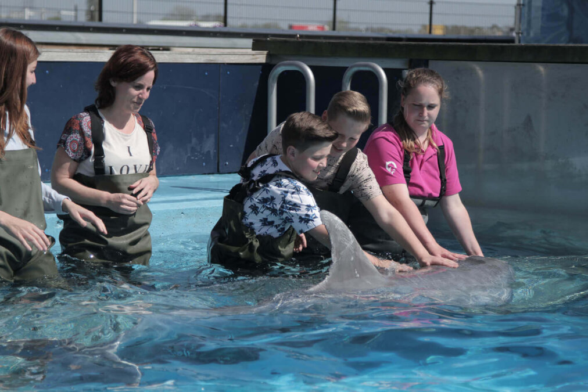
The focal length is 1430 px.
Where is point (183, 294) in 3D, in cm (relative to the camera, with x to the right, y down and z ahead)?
(-68, 61, 882)

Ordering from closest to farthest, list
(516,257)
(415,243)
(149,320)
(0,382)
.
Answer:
(0,382)
(149,320)
(415,243)
(516,257)

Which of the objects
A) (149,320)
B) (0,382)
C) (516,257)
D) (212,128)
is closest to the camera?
(0,382)

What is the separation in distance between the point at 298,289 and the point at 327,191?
1219mm

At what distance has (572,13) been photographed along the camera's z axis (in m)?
20.5

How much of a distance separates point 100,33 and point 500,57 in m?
20.7

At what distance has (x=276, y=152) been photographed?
9.78m

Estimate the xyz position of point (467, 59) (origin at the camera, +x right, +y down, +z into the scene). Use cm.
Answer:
(174, -137, 1427)

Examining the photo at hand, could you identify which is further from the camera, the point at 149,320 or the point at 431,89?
the point at 431,89

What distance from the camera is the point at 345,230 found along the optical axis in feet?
26.3

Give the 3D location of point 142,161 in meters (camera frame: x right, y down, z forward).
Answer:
(-0.95, -0.22, 8.93)

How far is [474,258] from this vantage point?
9719mm

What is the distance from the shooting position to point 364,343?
25.1 ft

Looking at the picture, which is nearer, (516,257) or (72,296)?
(72,296)

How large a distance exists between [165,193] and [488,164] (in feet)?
10.9

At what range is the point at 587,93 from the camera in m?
12.8

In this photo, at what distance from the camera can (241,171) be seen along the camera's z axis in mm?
8940

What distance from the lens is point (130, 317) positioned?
7702mm

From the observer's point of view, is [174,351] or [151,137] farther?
[151,137]

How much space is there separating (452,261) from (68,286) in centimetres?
260

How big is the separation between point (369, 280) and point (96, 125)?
1.88m

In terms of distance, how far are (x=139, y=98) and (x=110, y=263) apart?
1.14m

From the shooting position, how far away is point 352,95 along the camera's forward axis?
9048mm
